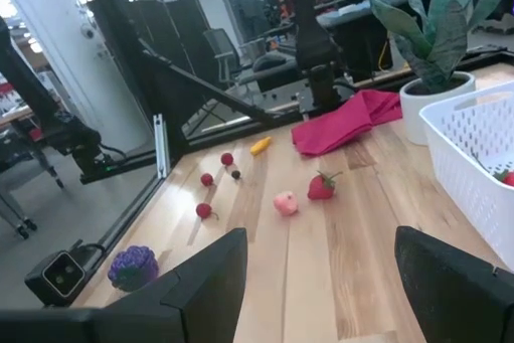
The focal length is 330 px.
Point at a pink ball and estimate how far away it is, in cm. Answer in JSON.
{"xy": [286, 204], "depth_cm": 40.8}
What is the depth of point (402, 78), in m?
0.725
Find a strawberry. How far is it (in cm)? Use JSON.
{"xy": [322, 182], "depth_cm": 42.2}
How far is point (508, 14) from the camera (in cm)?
395.0
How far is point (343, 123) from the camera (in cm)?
57.3
